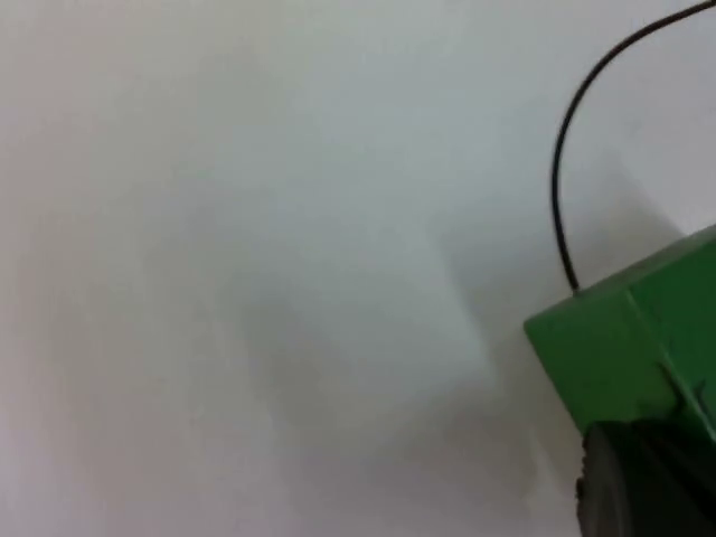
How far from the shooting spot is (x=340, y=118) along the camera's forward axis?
0.173 metres

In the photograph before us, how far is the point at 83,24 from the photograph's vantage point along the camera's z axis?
0.560 feet

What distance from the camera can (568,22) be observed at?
0.185m

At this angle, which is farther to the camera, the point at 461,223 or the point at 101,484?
the point at 461,223

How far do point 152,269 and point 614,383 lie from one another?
0.103 metres

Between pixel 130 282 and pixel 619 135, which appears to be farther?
pixel 619 135

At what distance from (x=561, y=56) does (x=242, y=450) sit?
0.129 metres

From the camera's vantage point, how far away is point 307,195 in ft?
0.550

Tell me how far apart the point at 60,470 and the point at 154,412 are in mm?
22

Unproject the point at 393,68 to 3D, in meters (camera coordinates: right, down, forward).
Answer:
(0.008, -0.055, 0.177)

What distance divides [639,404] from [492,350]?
0.045 m

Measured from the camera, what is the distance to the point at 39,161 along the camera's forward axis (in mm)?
162

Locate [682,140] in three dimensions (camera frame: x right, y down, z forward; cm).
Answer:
(8.4, -3.7, 18.2)

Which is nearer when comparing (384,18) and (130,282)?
(130,282)

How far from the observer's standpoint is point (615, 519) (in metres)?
0.100

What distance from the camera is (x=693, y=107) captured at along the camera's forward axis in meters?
0.184

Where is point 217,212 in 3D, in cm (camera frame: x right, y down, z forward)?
(-3.5, -1.7, 16.4)

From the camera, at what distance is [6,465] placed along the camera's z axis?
0.485 feet

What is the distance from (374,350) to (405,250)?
26 millimetres

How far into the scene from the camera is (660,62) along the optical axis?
0.186m

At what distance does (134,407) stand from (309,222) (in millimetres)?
58
